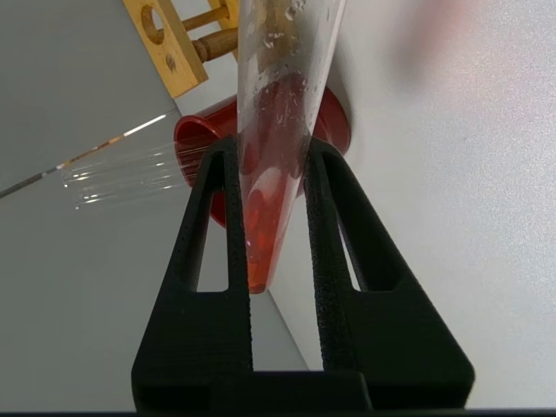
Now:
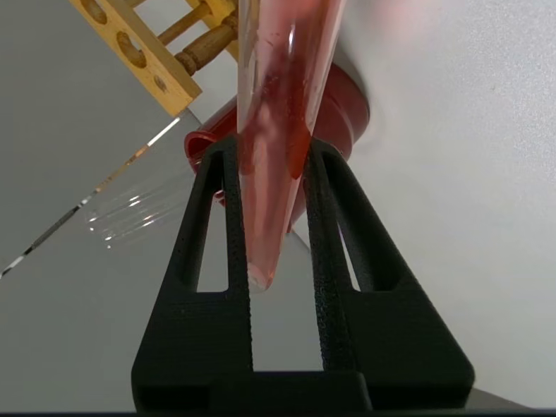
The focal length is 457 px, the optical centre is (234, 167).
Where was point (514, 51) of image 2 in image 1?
[488, 108]
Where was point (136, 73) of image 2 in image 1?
[149, 48]
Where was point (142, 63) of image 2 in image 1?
[158, 40]
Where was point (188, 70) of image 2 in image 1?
[200, 58]
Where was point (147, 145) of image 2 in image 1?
[131, 131]
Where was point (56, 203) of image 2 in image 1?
[28, 163]
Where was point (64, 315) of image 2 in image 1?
[7, 274]
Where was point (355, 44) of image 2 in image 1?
[353, 74]
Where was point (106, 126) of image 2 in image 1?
[97, 102]
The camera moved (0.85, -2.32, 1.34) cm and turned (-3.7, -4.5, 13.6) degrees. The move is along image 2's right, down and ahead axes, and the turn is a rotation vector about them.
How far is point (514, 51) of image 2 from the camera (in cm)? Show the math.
Match in image 1: (488, 108)
Lens distortion: small
Without the rotation = (488, 108) rotated by (3.7, 4.5, -13.6) degrees = (515, 8)
Shift in y = 8 − 51 = -43 px
Pixels from centre = 8 − 167 = -159 px
Depth = (focal length × move down − pixels from centre × move ahead) ÷ shift = (457 × (-2.32) − (-159) × 1.34) ÷ (-43) = (-1060.24 − (-213.06)) ÷ (-43) = -847.18 ÷ (-43) = 19.7 cm
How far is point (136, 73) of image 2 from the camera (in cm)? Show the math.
Match in image 1: (149, 48)
Lens distortion: small
Without the rotation = (149, 48) rotated by (3.7, 4.5, -13.6) degrees = (155, 37)
Shift in y = 37 − 73 = -36 px
Pixels from centre = 37 − 167 = -130 px
Depth = (focal length × move down − pixels from centre × move ahead) ÷ shift = (457 × (-2.32) − (-130) × 1.34) ÷ (-36) = (-1060.24 − (-174.2)) ÷ (-36) = -886.04 ÷ (-36) = 24.6 cm
